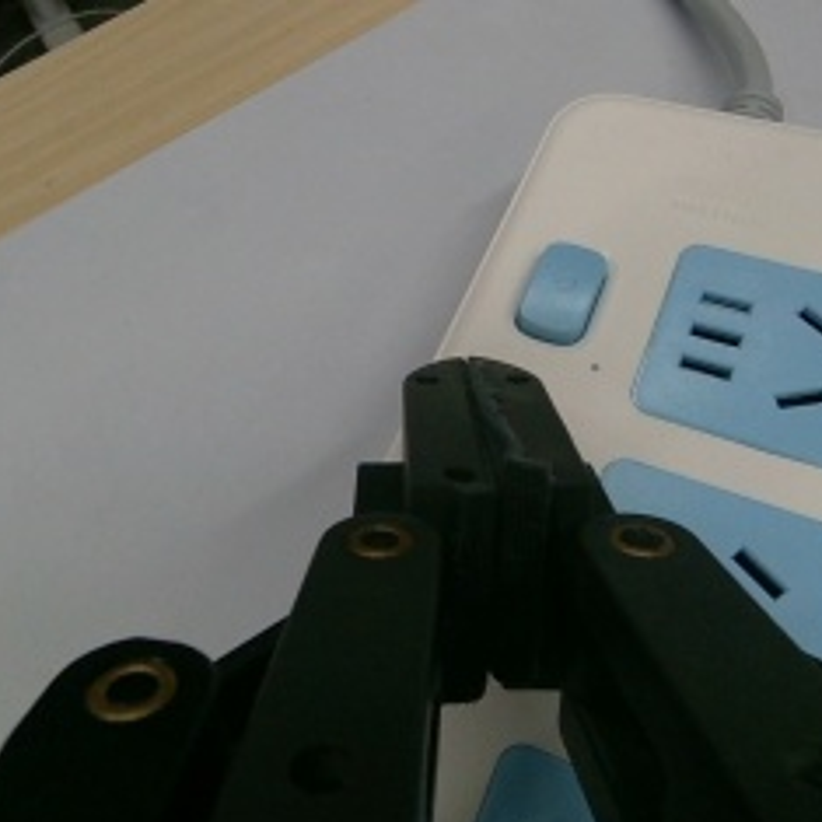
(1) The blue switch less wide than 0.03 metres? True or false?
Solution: True.
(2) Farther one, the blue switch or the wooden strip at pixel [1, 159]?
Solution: It's the wooden strip.
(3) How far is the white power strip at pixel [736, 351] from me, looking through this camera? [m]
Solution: Maybe 0.12 metres.
